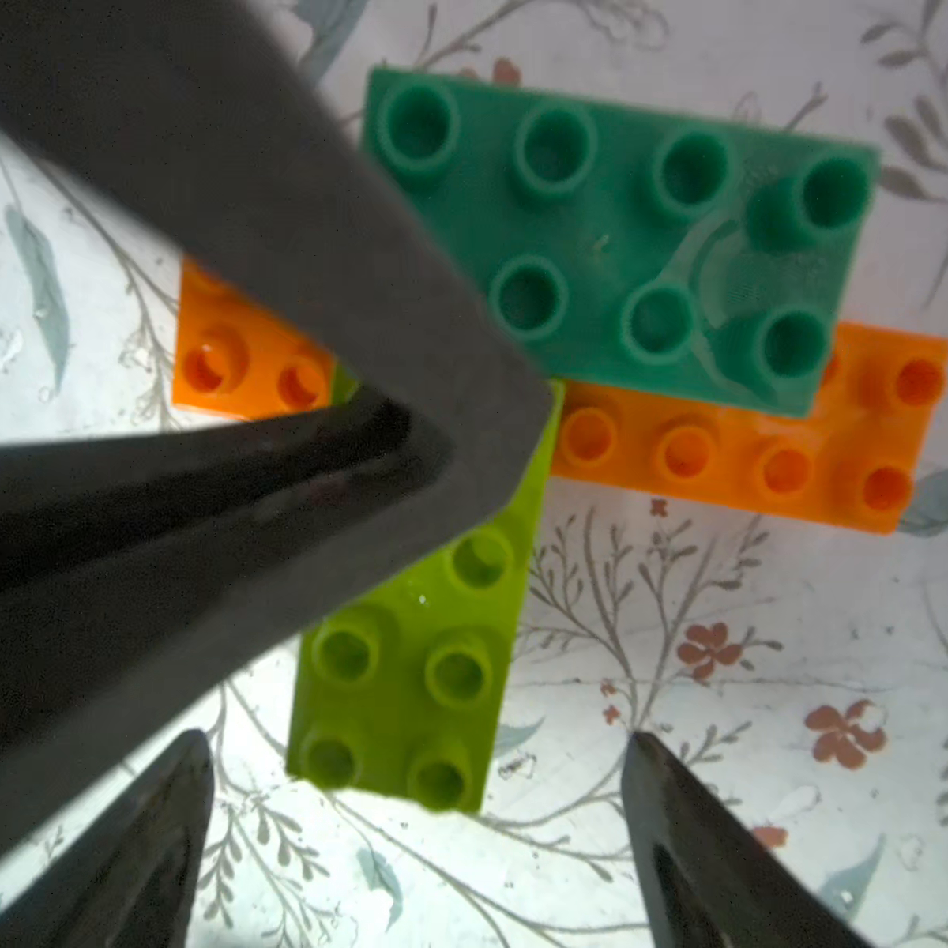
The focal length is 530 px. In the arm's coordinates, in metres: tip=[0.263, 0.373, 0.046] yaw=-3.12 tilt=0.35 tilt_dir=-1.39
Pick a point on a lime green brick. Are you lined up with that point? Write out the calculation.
Lime green brick: at (405, 673)
Where the gripper would land: (428, 685)
Error right in the image: about -0.002 m
Error up in the image: about 0.023 m
Image right, in the arm's axes = (cos(yaw), sin(yaw)) = (cos(-3.12), sin(-3.12)) = (-1.000, -0.022)
Image up, in the arm's axes = (-sin(yaw), cos(yaw)) = (0.022, -1.000)
Move = error right * image right + error up * image up = -0.002 * (-1.000, -0.022) + 0.023 * (0.022, -1.000) = (0.003, -0.023) m
New position = tip + move = (0.263, 0.373) + (0.003, -0.023) = (0.266, 0.350) m
Distance to move = sqrt(0.003^2 + (-0.023)^2) = 0.023 m
Lined up (within 0.02 m)? 0.023 >= 0.02, so no
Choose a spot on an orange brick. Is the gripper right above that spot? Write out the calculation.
Orange brick: at (733, 460)
Where the gripper would land: (428, 685)
Error right in the image: about 0.052 m
Error up in the image: about 0.052 m
Image right, in the arm's axes = (cos(yaw), sin(yaw)) = (cos(-3.12), sin(-3.12)) = (-1.000, -0.022)
Image up, in the arm's axes = (-sin(yaw), cos(yaw)) = (0.022, -1.000)
Move = error right * image right + error up * image up = 0.052 * (-1.000, -0.022) + 0.052 * (0.022, -1.000) = (-0.051, -0.053) m
New position = tip + move = (0.263, 0.373) + (-0.051, -0.053) = (0.212, 0.320) m
Distance to move = sqrt((-0.051)^2 + (-0.053)^2) = 0.074 m
Lined up (within 0.02 m)? 0.074 >= 0.02, so no
